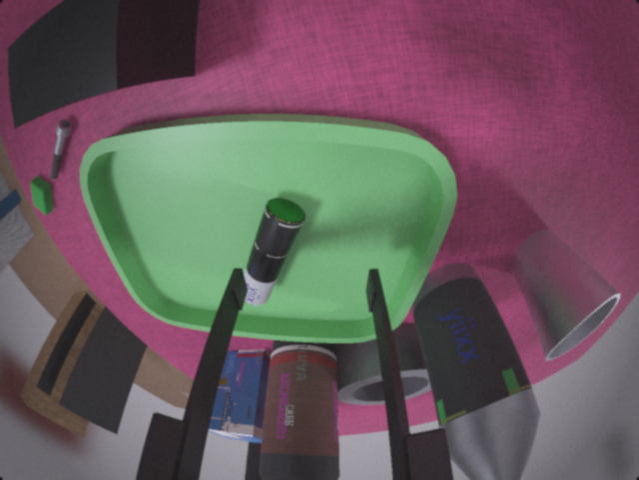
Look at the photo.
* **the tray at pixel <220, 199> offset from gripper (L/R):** 4.9 cm to the left.
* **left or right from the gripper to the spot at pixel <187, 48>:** Left.
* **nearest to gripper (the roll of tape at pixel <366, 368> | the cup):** The roll of tape.
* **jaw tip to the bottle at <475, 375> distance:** 10.8 cm.
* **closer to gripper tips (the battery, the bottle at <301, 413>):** The battery.
